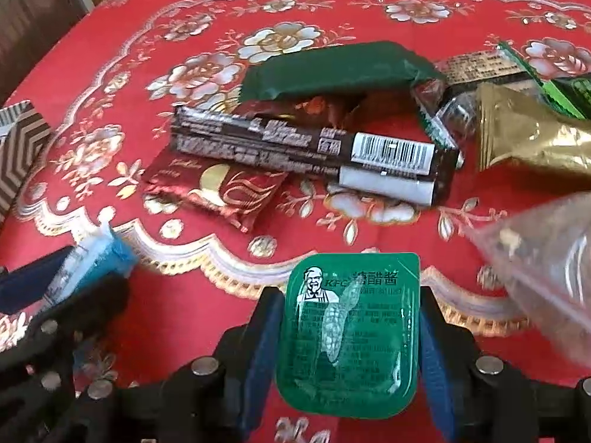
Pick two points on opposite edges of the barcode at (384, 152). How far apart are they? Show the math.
Physical size ≈ 3.2 cm
Opposite edges: (353, 148), (431, 160)
Apparent size = sqrt((431 - 353)^2 + (160 - 148)^2) = 79 px
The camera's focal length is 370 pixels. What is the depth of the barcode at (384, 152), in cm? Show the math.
Distance = focal length * physical size / apparent size = 370 * 3.2 / 79 = 15.0 cm
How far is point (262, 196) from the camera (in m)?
0.160
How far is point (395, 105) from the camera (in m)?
0.185
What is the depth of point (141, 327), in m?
0.140
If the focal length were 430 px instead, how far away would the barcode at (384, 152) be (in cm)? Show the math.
Distance = focal length * physical size / apparent size = 430 * 3.2 / 79 = 17.4 cm
